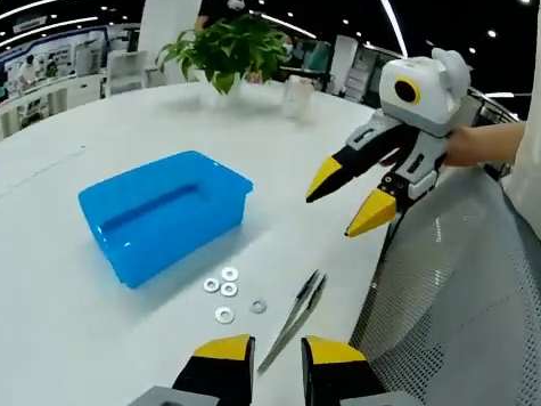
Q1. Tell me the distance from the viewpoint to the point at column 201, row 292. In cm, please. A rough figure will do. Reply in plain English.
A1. From the viewpoint of this photo, the point at column 201, row 292 is 20cm away.

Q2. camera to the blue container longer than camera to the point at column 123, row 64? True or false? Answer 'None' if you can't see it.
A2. false

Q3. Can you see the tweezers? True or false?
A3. true

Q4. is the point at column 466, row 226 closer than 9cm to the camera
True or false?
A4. false

